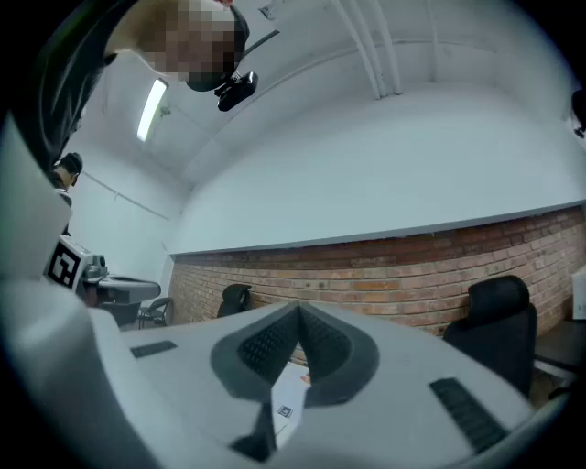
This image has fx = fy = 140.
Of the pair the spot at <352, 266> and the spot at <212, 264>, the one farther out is the spot at <212, 264>.
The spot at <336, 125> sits 40 inches from the camera.
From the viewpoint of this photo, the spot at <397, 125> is 28 inches away.
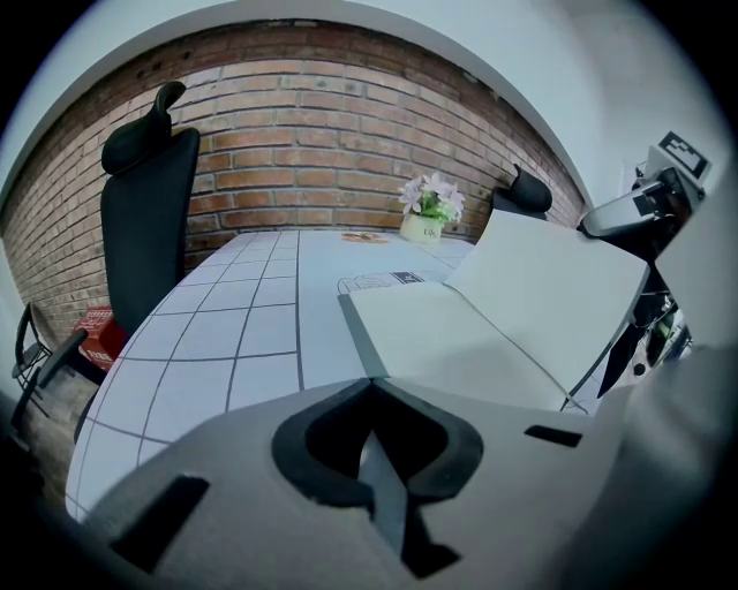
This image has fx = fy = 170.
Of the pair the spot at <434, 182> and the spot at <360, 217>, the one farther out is the spot at <360, 217>.
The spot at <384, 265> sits 12 inches from the camera.
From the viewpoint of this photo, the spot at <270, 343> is 5 inches away.
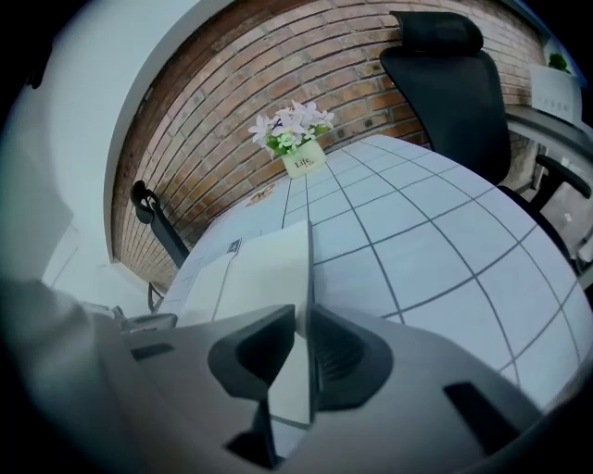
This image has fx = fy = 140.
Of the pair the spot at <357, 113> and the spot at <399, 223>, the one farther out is the spot at <357, 113>.
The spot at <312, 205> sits 10 inches from the camera.
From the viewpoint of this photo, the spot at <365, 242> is 5 inches away.
